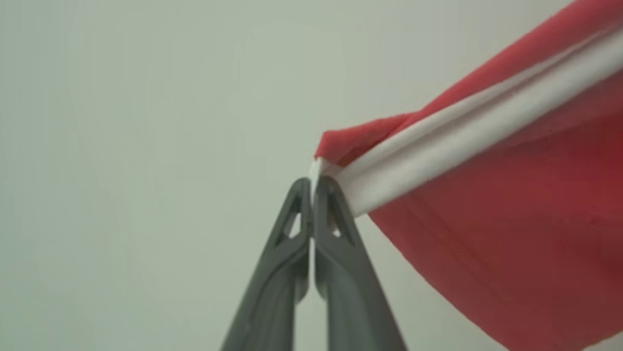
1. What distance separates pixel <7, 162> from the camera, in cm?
Approximately 40.4 centimetres.
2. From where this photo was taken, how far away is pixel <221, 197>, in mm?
Looks like 392 millimetres.
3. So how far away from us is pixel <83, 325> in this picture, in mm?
Estimated at 398 millimetres.
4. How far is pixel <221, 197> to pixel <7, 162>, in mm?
I'd say 251 millimetres.
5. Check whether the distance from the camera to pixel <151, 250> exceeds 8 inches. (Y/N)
Y
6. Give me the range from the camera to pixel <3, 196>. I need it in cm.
40.3 centimetres, roughly.
